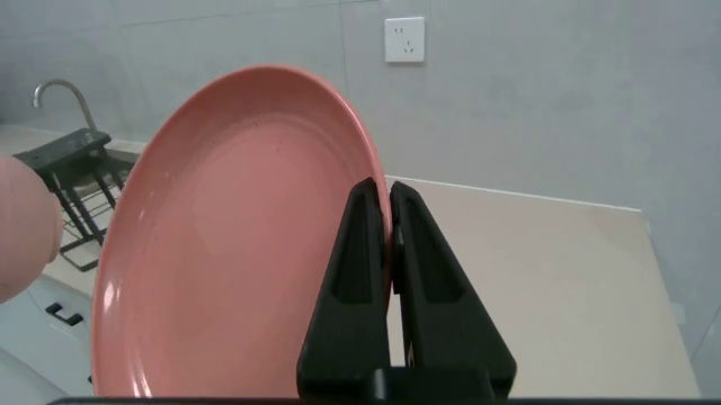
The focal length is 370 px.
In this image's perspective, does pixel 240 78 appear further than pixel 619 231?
No

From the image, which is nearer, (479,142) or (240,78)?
(240,78)

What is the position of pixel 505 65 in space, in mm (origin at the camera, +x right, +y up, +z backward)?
(280, 259, -692)

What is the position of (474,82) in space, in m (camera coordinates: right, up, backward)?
(0.235, 0.240, -0.732)

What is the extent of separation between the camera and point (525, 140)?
2.450 ft

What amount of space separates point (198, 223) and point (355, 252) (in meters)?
0.120

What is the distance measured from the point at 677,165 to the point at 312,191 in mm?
783

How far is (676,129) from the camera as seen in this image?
0.628 meters

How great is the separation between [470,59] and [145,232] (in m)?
0.685

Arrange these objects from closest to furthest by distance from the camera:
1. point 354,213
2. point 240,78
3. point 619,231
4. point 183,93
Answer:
point 354,213
point 240,78
point 619,231
point 183,93

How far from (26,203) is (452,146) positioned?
0.727 m

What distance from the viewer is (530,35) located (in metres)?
0.649

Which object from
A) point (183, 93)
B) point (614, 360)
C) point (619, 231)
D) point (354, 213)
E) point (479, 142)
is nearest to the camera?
point (354, 213)

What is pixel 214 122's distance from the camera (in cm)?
18.6

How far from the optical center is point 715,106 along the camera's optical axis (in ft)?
1.936

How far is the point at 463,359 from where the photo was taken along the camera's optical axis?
6.6cm

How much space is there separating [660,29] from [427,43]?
0.375 meters

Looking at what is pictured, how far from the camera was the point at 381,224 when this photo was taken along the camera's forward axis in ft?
0.340

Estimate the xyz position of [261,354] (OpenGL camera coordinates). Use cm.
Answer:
(-3.8, -6.1, -14.6)

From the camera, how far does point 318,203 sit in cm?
14.9

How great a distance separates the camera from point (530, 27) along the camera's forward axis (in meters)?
0.643

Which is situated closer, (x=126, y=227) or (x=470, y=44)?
(x=126, y=227)

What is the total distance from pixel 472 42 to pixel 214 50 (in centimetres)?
66.7
